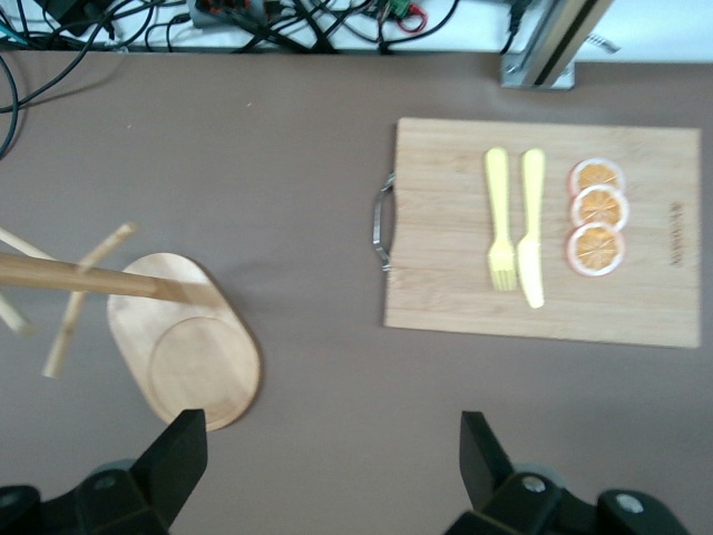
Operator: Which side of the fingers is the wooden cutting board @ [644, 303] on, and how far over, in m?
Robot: Right by 0.311 m
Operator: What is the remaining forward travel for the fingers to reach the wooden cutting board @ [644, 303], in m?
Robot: About 0.291 m
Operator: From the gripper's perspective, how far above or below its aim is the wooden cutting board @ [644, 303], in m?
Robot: Up by 0.004 m
